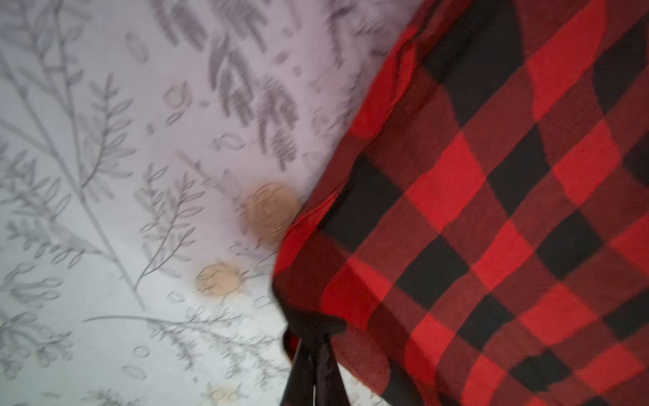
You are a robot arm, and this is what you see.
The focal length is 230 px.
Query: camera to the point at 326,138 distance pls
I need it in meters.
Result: The depth is 0.102 m.
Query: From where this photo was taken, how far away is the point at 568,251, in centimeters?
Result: Depth: 15.0 cm.
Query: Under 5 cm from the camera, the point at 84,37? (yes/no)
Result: no
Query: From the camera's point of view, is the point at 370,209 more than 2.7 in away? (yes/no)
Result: yes
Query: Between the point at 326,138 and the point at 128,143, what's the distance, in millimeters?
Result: About 75 mm.
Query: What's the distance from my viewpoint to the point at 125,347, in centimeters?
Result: 10.2 cm, roughly.
